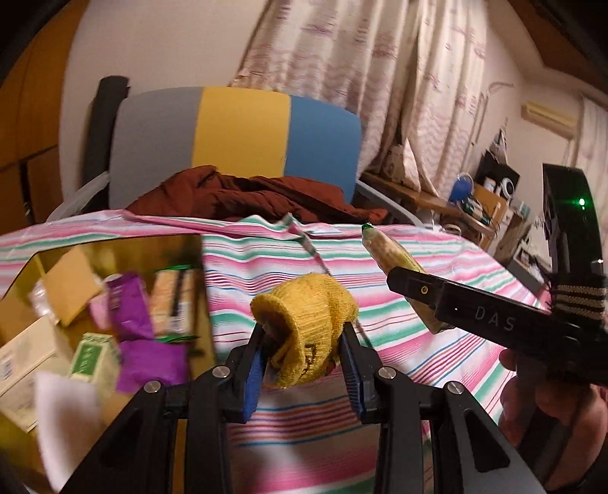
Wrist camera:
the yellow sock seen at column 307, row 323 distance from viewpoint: 9.1 centimeters
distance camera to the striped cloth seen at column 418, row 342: 25.2 centimeters
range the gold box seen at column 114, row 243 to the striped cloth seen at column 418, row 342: 39.3 centimeters
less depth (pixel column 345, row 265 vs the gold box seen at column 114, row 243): the gold box seen at column 114, row 243
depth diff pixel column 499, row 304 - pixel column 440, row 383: -13.1 centimeters
